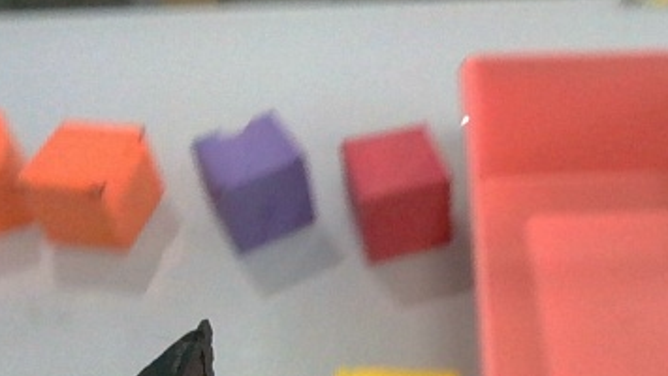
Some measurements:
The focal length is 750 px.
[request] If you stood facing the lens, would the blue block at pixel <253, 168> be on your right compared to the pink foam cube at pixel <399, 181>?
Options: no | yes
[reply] yes
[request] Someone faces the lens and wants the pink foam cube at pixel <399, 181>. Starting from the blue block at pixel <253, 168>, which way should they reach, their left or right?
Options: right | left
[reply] left
